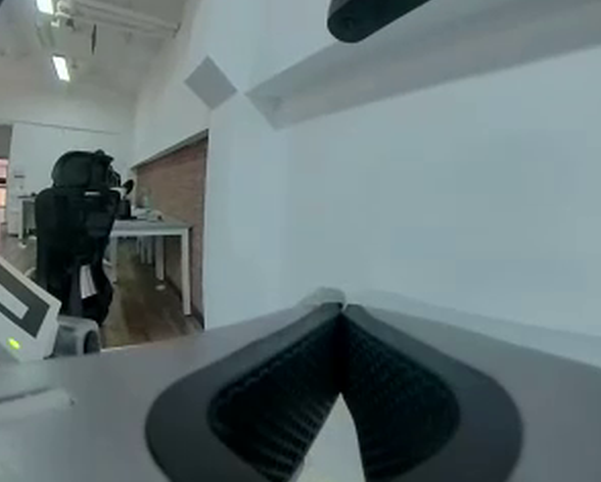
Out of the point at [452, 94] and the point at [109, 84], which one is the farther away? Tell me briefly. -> The point at [109, 84], it's more distant.
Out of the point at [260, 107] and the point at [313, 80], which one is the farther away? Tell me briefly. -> The point at [260, 107], it's more distant.
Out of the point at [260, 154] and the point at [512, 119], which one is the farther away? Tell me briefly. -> The point at [260, 154], it's more distant.
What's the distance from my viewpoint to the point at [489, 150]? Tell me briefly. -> About 58.6cm.
